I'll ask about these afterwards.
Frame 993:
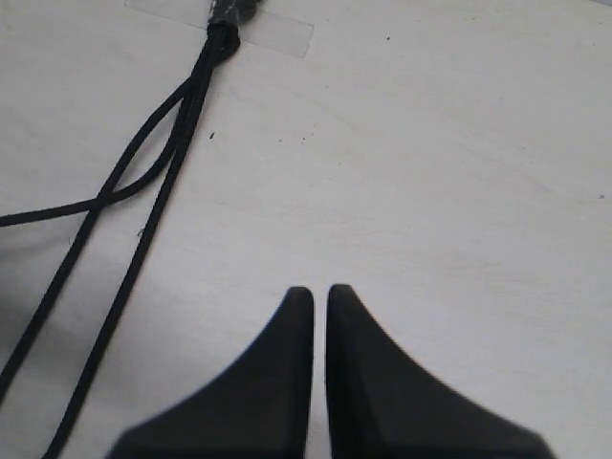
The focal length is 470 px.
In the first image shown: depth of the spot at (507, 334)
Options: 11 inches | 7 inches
11 inches
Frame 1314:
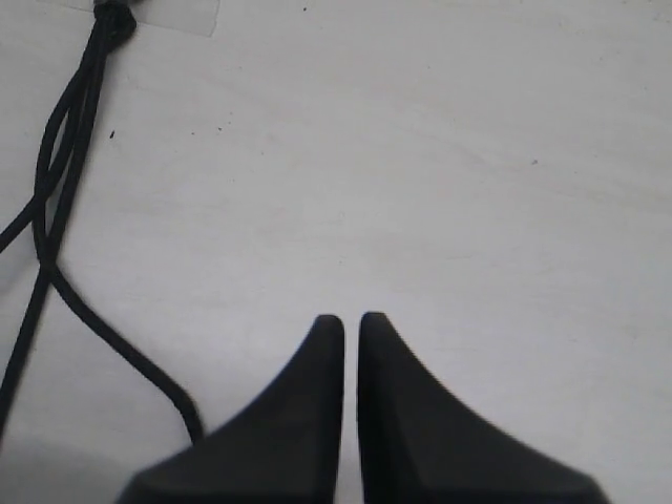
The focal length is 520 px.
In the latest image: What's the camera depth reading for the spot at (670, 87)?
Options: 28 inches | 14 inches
14 inches
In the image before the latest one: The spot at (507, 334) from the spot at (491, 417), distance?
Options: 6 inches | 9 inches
9 inches
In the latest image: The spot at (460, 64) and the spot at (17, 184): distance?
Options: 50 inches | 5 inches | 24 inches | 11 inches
11 inches
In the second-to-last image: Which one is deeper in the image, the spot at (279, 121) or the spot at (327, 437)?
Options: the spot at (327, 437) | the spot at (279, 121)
the spot at (279, 121)
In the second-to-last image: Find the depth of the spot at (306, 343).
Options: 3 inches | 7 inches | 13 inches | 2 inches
3 inches
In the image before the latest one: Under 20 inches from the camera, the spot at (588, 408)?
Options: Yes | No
Yes
